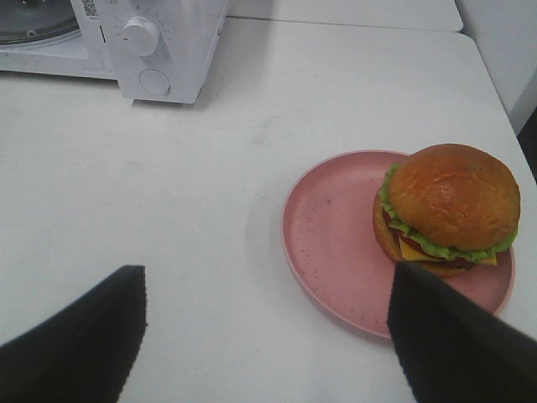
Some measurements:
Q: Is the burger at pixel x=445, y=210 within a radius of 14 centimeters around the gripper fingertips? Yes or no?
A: No
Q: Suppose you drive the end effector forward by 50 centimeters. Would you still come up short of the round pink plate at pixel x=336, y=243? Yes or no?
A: No
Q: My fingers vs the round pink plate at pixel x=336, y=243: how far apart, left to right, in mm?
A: That's 71 millimeters to the right.
